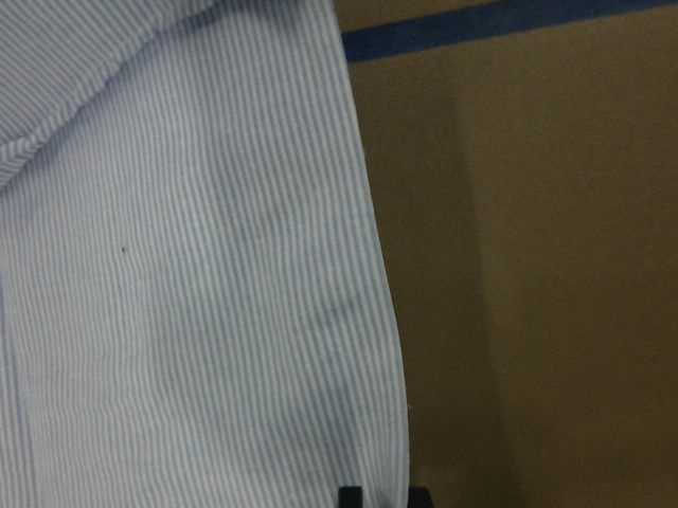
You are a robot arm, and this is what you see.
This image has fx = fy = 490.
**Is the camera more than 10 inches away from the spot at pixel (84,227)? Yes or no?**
no

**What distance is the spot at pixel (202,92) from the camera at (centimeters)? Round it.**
16 centimeters

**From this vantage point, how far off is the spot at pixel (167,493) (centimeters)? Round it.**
17 centimeters

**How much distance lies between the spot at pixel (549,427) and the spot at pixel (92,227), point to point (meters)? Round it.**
0.17 meters

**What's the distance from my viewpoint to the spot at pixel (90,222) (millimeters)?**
176 millimeters

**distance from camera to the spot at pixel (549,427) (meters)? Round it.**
0.15 meters

